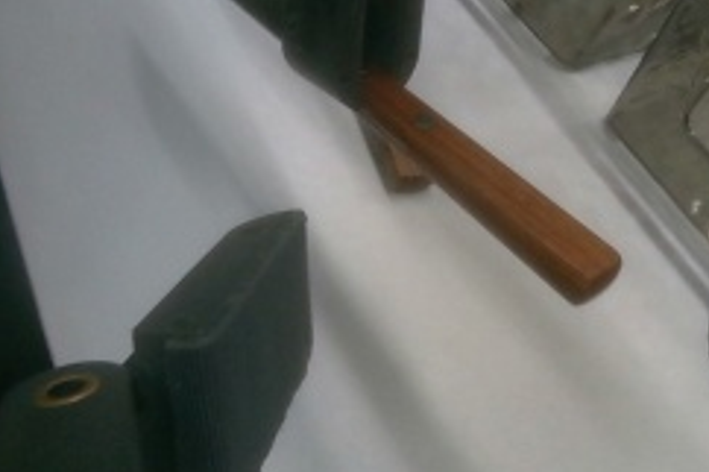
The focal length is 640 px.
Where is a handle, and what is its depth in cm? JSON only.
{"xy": [575, 262], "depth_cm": 14.2}
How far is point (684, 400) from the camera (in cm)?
22.3
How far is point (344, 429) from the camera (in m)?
0.18
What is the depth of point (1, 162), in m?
0.20
